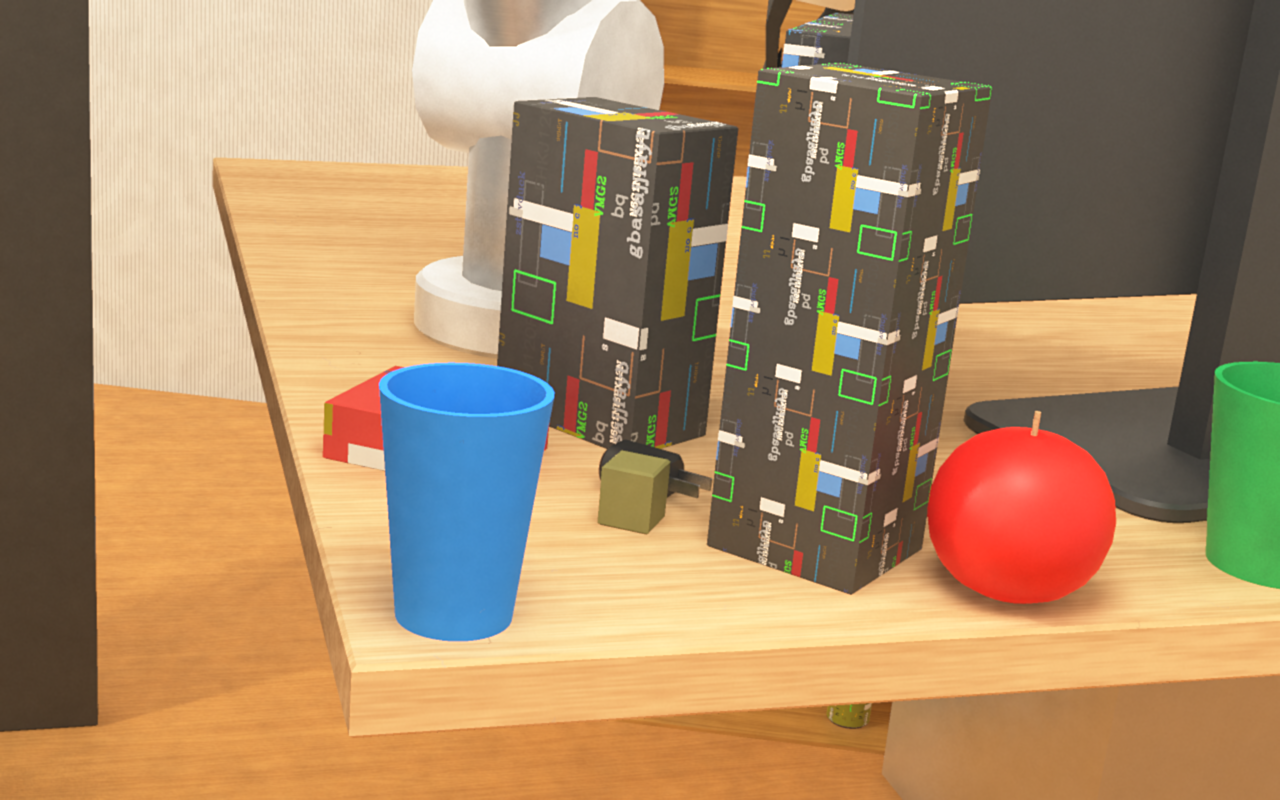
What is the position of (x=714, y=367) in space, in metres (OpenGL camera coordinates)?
(0.046, 0.020, -1.003)

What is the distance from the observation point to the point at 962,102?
66.3cm

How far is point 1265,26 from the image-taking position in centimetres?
82.5

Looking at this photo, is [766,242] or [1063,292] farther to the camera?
[1063,292]

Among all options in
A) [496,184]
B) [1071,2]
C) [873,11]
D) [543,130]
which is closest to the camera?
[873,11]

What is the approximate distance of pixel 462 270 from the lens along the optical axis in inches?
40.19

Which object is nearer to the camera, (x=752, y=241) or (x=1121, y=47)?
(x=752, y=241)

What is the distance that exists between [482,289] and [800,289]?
35.8 cm

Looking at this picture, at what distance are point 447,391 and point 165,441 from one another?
2.933 meters

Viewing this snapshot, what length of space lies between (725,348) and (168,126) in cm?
278.3

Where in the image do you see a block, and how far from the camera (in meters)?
(633, 492), 0.733 meters

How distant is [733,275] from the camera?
1.245 meters

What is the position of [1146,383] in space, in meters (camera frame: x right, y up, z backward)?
(0.327, 0.011, -1.056)

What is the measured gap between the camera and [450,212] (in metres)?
1.375

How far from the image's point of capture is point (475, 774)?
2282mm

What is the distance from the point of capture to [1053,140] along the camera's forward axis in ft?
2.632

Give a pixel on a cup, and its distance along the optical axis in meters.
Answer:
(460, 492), 0.594 meters

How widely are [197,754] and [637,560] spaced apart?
172.7 centimetres

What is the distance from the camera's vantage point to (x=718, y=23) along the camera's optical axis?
2.309m
